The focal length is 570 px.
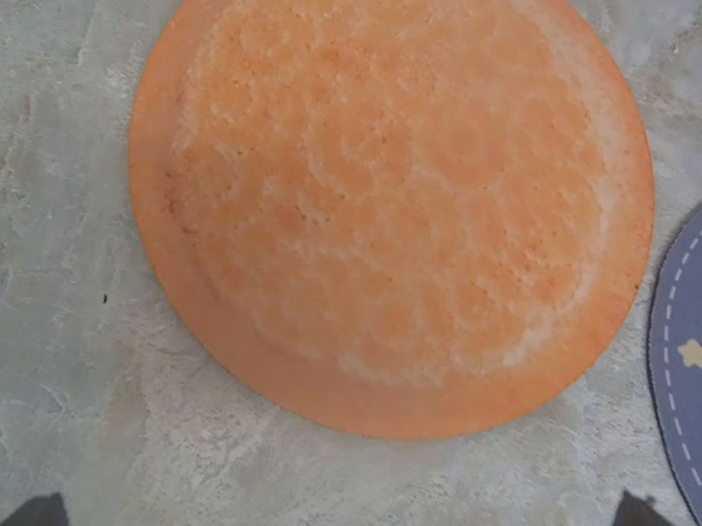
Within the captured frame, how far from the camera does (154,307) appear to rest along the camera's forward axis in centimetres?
20.9

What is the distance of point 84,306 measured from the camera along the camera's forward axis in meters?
0.206

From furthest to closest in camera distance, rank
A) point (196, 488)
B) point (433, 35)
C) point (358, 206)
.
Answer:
1. point (433, 35)
2. point (358, 206)
3. point (196, 488)

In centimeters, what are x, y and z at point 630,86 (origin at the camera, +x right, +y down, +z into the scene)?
(12.5, -7.5, 24.7)

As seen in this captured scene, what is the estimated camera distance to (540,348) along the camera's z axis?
21.2 cm

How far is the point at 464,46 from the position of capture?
23.9 cm

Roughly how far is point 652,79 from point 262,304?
196mm

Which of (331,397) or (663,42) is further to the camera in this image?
(663,42)

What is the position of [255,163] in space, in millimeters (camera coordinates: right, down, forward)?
(-37, -37, 219)

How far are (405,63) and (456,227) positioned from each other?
7.0cm

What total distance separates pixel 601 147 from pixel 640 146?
17 mm

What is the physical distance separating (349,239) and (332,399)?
5.3 cm

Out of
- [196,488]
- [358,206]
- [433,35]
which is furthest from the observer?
[433,35]

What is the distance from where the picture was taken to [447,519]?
201 millimetres

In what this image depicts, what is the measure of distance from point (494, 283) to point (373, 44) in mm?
106

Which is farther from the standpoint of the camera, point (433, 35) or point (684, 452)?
point (433, 35)

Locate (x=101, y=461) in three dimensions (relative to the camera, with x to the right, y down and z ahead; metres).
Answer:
(-0.082, 0.059, 0.195)

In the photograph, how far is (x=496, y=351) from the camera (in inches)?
8.26

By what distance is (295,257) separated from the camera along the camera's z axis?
212 mm

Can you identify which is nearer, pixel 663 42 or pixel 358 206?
pixel 358 206

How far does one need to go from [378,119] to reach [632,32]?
0.132m

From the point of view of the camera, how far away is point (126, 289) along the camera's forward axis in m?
0.209

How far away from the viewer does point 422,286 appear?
213mm
